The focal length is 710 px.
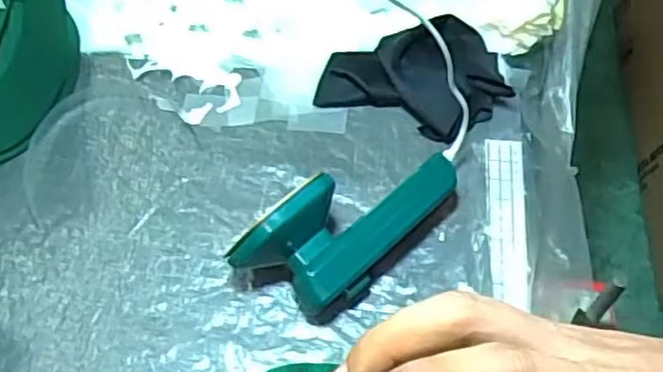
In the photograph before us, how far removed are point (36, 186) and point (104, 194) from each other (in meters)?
0.061

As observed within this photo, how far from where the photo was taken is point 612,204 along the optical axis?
5.146 ft

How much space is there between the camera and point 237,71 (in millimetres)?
683

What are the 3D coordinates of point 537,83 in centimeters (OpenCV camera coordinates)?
(20.4, -10.2, 70.2)

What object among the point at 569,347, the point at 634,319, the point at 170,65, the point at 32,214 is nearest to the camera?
the point at 569,347

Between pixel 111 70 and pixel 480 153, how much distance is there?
35.9cm

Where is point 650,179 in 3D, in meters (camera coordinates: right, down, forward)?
(0.682, -0.014, 1.513)

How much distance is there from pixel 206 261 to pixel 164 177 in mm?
94

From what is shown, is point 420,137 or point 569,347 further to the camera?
point 420,137

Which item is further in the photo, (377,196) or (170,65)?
(170,65)

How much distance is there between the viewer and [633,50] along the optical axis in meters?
1.680

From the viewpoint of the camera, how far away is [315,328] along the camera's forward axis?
546mm

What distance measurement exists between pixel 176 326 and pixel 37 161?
0.209 metres

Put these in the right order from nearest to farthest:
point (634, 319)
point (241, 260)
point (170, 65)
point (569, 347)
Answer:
point (569, 347)
point (241, 260)
point (170, 65)
point (634, 319)

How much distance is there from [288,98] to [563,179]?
0.877 ft

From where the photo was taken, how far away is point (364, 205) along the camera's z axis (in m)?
0.603

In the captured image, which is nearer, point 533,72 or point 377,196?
point 377,196

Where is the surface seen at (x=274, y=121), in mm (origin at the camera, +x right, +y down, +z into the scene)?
(-52, -59, 648)

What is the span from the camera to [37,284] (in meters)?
0.567

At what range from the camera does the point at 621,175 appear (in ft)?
5.253

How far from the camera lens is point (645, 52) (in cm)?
158.6

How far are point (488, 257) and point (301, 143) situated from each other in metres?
0.193

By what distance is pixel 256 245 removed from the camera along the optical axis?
523 millimetres
